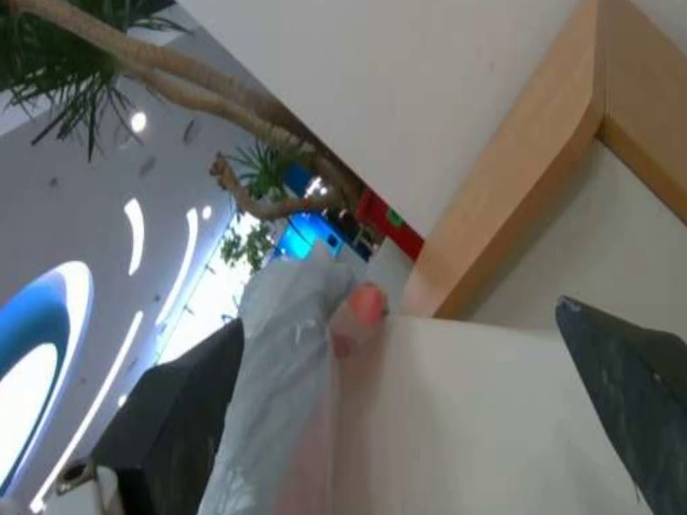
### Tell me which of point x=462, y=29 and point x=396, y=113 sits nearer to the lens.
Point x=462, y=29

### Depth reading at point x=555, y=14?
609 millimeters

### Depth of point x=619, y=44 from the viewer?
412 millimeters

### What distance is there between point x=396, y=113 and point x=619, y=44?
405 millimeters

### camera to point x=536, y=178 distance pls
330 millimeters

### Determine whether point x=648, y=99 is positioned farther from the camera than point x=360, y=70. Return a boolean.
False

